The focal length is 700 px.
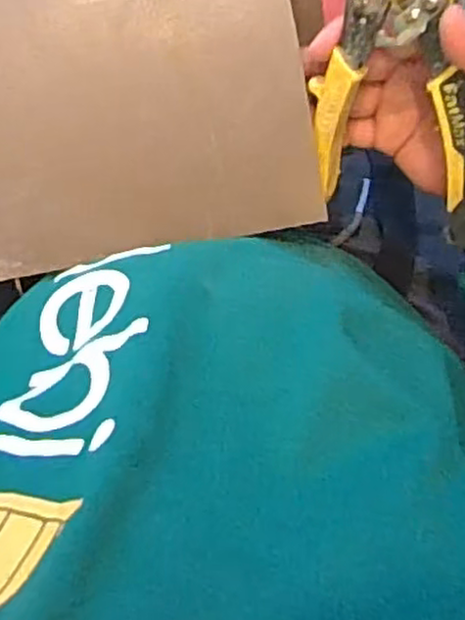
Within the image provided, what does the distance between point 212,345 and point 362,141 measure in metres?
0.174

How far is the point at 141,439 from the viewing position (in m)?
0.264

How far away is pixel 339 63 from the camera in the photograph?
0.356m

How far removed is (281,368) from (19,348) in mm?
134

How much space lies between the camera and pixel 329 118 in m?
0.373

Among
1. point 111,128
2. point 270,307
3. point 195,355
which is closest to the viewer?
point 195,355

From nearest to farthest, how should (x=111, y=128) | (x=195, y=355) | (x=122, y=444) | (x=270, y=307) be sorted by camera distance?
1. (x=122, y=444)
2. (x=195, y=355)
3. (x=270, y=307)
4. (x=111, y=128)

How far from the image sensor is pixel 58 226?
393mm

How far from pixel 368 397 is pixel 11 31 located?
269 mm

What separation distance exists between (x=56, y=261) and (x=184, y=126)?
0.107 m

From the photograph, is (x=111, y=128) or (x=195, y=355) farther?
(x=111, y=128)

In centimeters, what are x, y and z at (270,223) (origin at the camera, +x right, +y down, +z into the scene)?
(2.2, -4.9, 39.3)

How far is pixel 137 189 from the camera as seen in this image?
38.9 cm

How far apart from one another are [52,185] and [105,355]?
126mm

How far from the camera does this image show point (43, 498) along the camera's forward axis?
9.69 inches

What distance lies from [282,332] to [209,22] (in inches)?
6.83

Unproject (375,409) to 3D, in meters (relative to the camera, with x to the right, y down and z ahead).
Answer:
(0.062, 0.042, 0.317)

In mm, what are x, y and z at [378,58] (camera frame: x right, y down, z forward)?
(81, -139, 373)

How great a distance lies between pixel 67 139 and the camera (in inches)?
15.00

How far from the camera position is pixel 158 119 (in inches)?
14.88

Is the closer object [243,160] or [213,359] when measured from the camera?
[213,359]

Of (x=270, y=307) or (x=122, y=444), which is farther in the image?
(x=270, y=307)

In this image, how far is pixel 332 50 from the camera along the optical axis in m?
0.356
